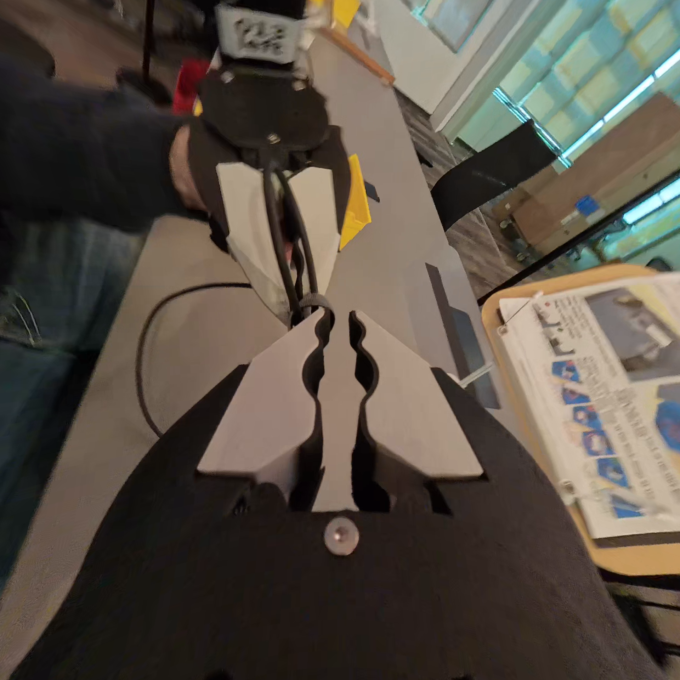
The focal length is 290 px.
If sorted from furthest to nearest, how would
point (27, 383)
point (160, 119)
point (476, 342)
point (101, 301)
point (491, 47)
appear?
point (491, 47) > point (476, 342) > point (101, 301) > point (27, 383) > point (160, 119)

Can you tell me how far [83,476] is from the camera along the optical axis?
241 millimetres

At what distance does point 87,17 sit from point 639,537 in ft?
9.424

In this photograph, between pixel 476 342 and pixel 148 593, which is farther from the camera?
pixel 476 342

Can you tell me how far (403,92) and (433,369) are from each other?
5652 millimetres

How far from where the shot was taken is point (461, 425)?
7.5cm

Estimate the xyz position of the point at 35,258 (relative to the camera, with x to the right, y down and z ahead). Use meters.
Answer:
(-0.311, -0.083, 0.292)

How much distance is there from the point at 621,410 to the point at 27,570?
1.851ft

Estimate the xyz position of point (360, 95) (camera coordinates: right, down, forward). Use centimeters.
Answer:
(8.4, -100.9, 117.7)

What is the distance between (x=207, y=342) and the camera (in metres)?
0.351

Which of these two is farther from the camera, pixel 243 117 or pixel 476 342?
pixel 476 342

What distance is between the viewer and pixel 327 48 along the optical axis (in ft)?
4.092

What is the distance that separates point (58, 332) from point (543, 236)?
4.109m

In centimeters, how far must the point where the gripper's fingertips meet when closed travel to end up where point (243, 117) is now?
12.1

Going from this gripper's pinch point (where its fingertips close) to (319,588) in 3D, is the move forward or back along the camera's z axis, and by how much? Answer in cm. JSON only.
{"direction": "back", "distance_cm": 10.9}

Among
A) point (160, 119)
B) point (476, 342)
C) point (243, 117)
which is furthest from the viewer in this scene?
point (476, 342)

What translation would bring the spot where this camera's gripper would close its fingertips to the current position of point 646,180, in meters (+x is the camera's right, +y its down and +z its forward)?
(3.004, -1.551, 2.641)

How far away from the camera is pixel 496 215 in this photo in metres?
3.951

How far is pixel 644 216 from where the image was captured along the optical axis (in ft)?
15.180

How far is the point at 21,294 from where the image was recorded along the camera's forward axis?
0.901ft

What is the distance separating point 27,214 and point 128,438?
249 mm

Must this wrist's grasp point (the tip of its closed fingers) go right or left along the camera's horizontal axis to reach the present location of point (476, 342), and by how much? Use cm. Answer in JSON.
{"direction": "right", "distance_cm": 33.6}

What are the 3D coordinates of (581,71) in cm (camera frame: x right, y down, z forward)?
(346.6, -386.9, 410.3)

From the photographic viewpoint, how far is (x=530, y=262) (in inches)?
139.50

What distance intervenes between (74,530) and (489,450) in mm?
315

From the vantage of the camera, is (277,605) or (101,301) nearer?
(277,605)

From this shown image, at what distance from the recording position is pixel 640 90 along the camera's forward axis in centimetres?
413.5
